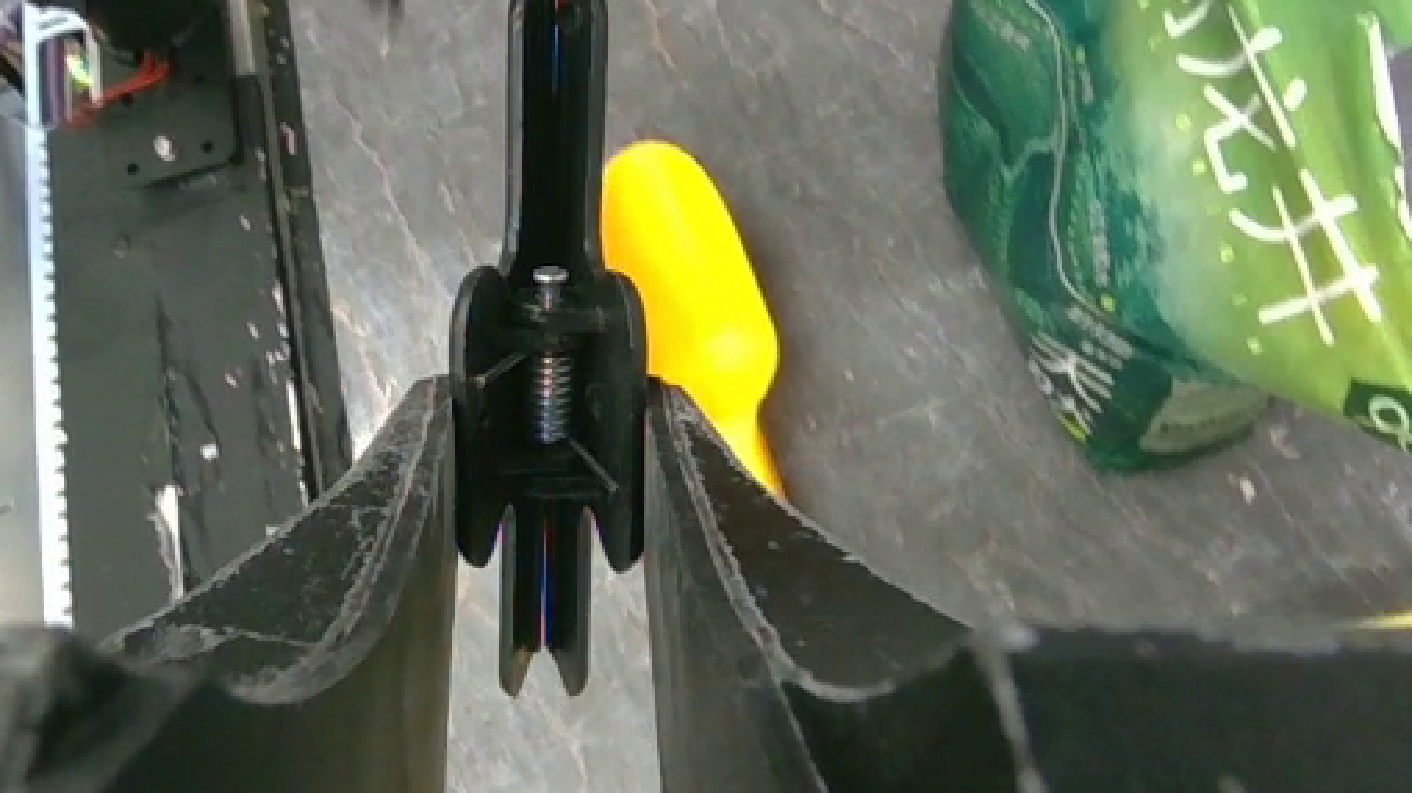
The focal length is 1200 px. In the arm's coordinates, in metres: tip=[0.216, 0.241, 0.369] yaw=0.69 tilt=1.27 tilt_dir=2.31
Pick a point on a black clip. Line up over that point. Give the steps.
Black clip: pixel (545, 320)
Where the gripper would land: (552, 409)
Gap right in the picture ~ 0.001 m
Gap up in the picture ~ 0.009 m
Picture right, in the arm's axes = (cos(yaw), sin(yaw)) = (cos(0.69), sin(0.69)) = (0.771, 0.637)
Picture up, in the arm's axes = (-sin(yaw), cos(yaw)) = (-0.637, 0.771)
Move = gap right * picture right + gap up * picture up = 0.001 * (0.771, 0.637) + 0.009 * (-0.637, 0.771) = (-0.005, 0.008) m
New position = tip + move = (0.216, 0.241) + (-0.005, 0.008) = (0.211, 0.249) m
Distance to move = sqrt((-0.005)**2 + 0.008**2) = 0.009 m
Lined up to begin with (within 0.02 m)? 0.009 < 0.02, so yes
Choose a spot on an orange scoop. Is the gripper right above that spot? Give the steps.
Orange scoop: pixel (667, 225)
Where the gripper would land: (552, 409)
Gap right in the picture ~ -0.005 m (measured parallel to the ground, though from here the point appears right of the landing spot)
Gap up in the picture ~ 0.157 m
Picture right, in the arm's axes = (cos(yaw), sin(yaw)) = (cos(0.69), sin(0.69)) = (0.771, 0.637)
Picture up, in the arm's axes = (-sin(yaw), cos(yaw)) = (-0.637, 0.771)
Move = gap right * picture right + gap up * picture up = -0.005 * (0.771, 0.637) + 0.157 * (-0.637, 0.771) = (-0.104, 0.118) m
New position = tip + move = (0.216, 0.241) + (-0.104, 0.118) = (0.112, 0.359) m
Distance to move = sqrt((-0.104)**2 + 0.118**2) = 0.157 m
Lined up (within 0.02 m)? 0.157 >= 0.02, so no
